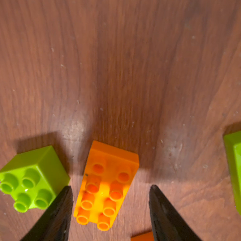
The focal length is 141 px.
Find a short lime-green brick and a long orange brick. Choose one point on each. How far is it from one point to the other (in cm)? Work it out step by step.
Short lime-green brick: pixel (33, 179), depth ≈ 8.2 cm
Long orange brick: pixel (106, 186), depth ≈ 9.2 cm
Offset across the image ≈ 4.3 cm
Depth offset = 9.2 − 8.2 = 1.0 cm
Distance = √(offset across the image² + depth offset²) = √(4.3² + 1.0²) = 4.4 cm
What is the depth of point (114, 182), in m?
0.09
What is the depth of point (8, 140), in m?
0.10
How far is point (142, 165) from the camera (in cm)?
9.8
